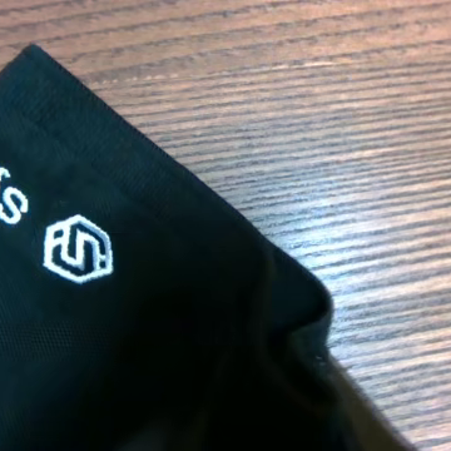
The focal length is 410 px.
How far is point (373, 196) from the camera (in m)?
0.13
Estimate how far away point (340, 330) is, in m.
0.12
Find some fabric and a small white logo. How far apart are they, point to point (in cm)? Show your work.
Fabric: at (98, 320), depth ≈ 10.6 cm
Small white logo: at (75, 232), depth ≈ 10.9 cm
Difference in the image plane ≈ 2.4 cm
Depth difference = 10.9 − 10.6 = 0.3 cm
Total distance = √(difference in the image plane² + depth difference²) = √(2.4² + 0.3²) = 2.4 cm
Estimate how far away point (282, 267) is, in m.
0.12
